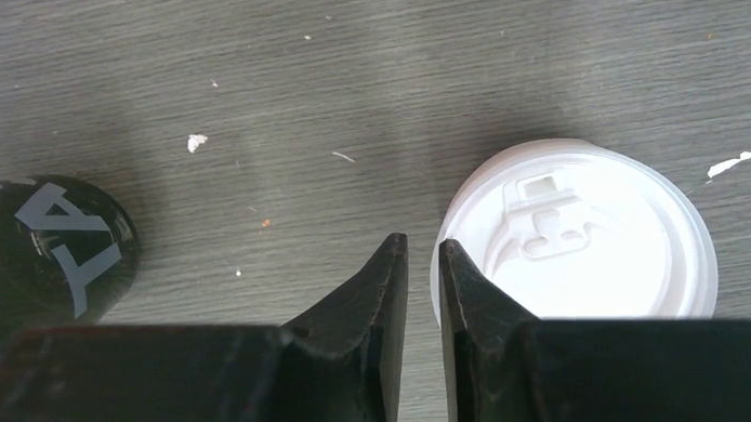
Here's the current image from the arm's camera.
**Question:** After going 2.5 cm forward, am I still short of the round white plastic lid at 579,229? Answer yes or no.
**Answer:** no

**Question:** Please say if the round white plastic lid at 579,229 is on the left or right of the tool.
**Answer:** right

